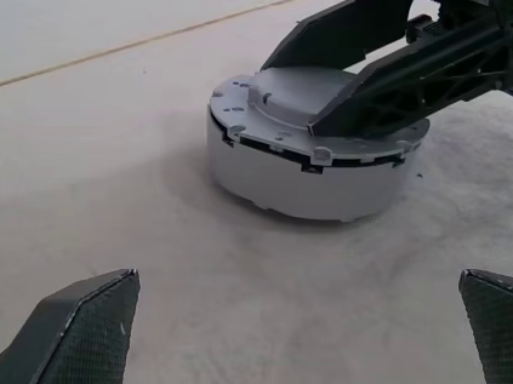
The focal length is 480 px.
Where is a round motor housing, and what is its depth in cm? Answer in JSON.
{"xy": [266, 158], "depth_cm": 18.1}
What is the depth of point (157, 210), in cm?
20.1
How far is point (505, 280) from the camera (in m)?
0.087
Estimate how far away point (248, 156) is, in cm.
18.6
